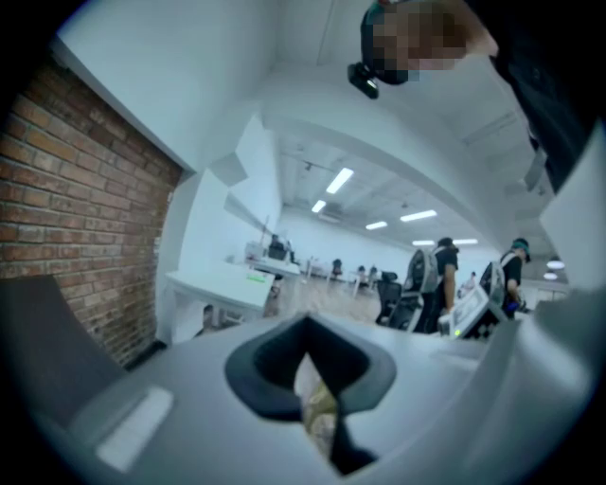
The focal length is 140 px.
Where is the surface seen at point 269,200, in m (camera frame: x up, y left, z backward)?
(0.965, 0.791, -3.103)

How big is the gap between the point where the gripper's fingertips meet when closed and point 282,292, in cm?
325.7

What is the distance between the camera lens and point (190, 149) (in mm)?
603

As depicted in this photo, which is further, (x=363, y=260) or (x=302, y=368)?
(x=363, y=260)

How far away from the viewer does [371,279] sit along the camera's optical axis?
4.702m

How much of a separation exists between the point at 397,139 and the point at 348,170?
1481 millimetres

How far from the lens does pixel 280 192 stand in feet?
14.296

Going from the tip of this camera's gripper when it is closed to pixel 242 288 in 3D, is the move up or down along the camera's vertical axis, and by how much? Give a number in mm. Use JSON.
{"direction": "down", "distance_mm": 226}

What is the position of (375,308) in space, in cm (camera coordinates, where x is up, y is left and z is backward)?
(-166.8, -180.6, -322.2)

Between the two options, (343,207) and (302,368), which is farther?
(343,207)

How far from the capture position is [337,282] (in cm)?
489.3

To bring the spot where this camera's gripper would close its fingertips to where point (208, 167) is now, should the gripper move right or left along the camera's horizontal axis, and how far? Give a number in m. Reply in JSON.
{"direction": "left", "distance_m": 0.636}

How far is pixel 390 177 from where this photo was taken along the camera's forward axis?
8.639 ft

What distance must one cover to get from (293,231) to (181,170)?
4289mm

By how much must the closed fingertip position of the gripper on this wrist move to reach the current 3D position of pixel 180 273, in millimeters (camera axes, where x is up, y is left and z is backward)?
(-129, 748, -574)

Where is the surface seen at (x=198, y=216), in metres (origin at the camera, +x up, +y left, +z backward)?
(0.179, 0.715, -0.825)

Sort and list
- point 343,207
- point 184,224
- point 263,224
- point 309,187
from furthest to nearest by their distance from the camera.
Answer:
point 343,207
point 309,187
point 263,224
point 184,224

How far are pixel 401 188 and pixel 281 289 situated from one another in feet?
12.300

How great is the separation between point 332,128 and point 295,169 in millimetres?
2604

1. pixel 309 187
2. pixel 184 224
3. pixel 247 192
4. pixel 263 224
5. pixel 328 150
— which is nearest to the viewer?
pixel 184 224

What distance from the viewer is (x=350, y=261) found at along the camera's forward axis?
4.961m

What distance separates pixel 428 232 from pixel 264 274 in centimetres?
564.6

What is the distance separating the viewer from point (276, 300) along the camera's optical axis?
2546 mm

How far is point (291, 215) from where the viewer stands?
5007mm

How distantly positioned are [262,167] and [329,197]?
301.4cm

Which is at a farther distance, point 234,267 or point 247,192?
point 247,192

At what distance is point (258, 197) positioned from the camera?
2289 millimetres
